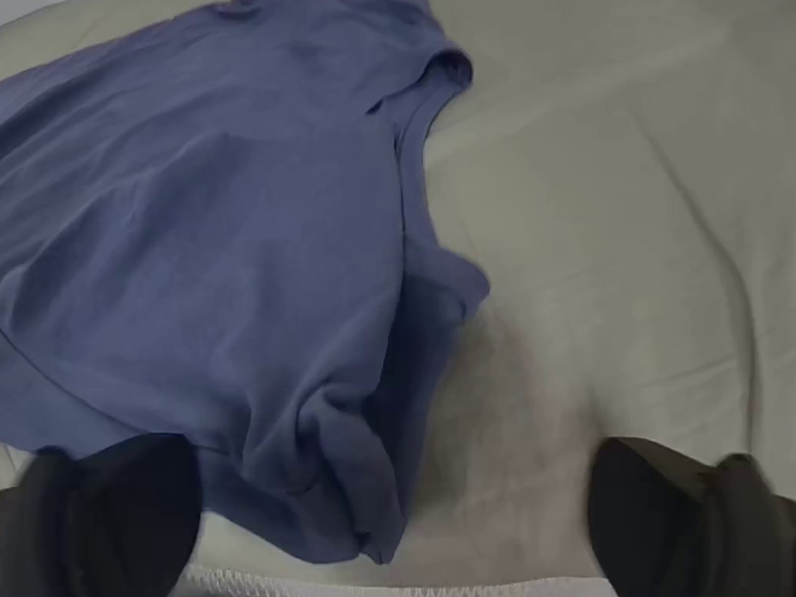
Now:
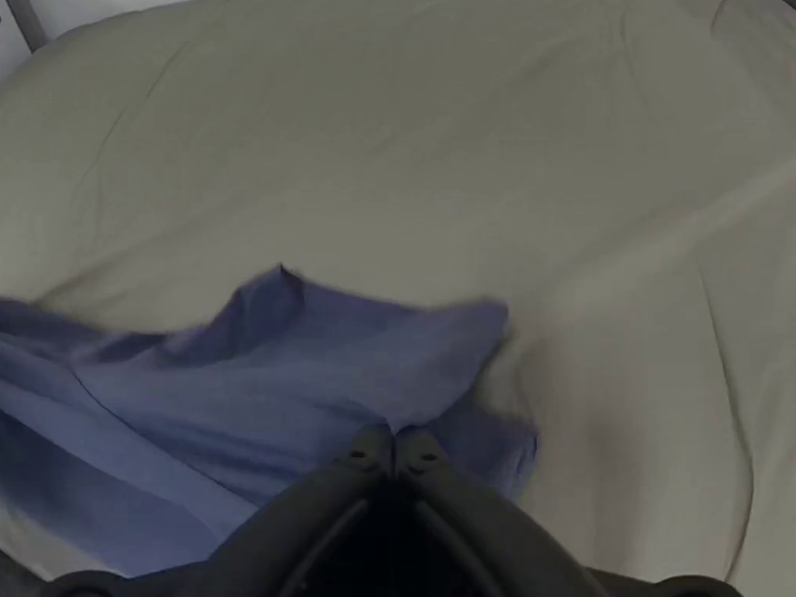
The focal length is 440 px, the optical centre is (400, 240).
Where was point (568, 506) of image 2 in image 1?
[528, 320]
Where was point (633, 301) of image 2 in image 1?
[563, 129]
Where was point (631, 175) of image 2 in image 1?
[547, 42]
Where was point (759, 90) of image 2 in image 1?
out of view
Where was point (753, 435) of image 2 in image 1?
[728, 241]
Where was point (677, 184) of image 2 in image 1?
[595, 47]
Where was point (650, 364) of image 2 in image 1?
[592, 178]
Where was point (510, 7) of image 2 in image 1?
out of view
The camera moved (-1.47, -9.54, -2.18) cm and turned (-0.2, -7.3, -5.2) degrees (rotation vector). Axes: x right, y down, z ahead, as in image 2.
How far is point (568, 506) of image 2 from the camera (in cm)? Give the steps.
In image 1: (528, 320)
Lens distortion: too large to triangulate
Depth by eye ≈ 18.3 cm
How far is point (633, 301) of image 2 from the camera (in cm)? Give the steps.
In image 1: (563, 129)
Lens distortion: too large to triangulate
Depth by eye ≈ 25.3 cm
